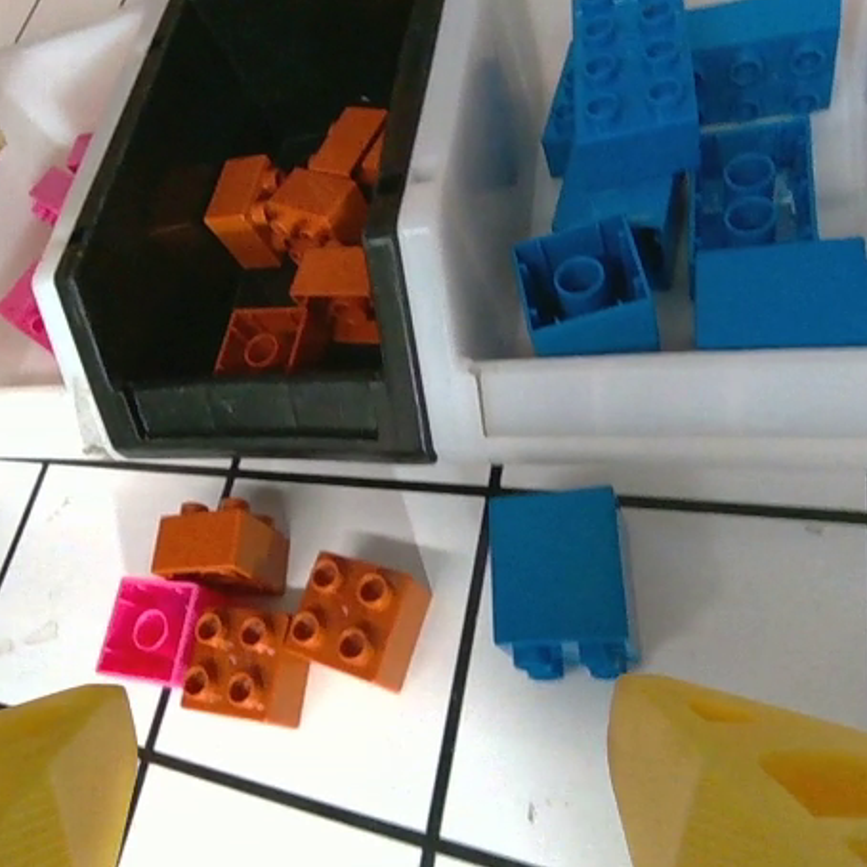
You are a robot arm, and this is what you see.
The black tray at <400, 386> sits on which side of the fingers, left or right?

Right.

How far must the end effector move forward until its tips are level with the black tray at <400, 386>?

12.5 cm.

